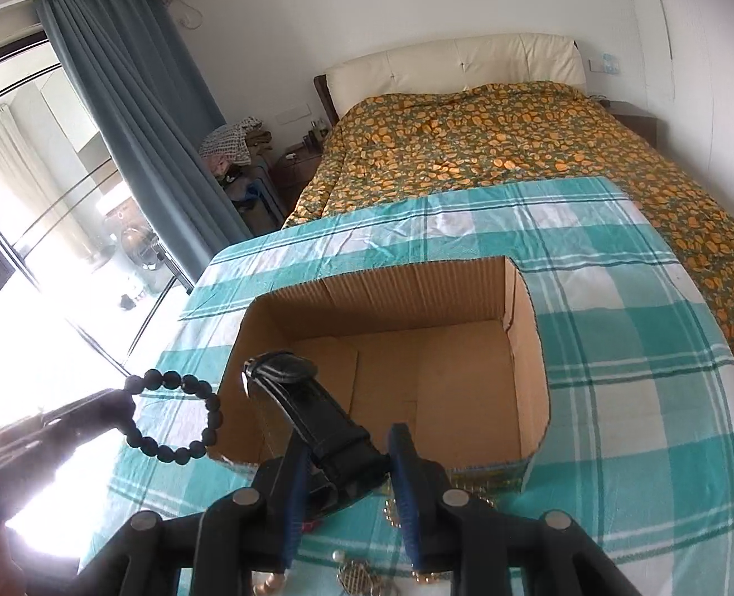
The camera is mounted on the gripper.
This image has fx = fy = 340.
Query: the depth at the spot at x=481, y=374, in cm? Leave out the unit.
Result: 32.9
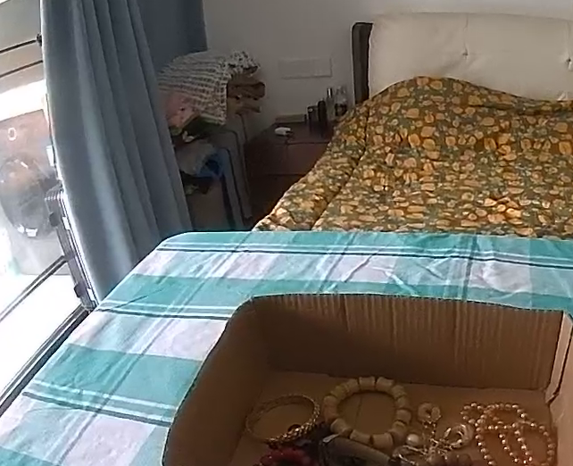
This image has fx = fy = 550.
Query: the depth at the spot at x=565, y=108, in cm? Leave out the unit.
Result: 195.3
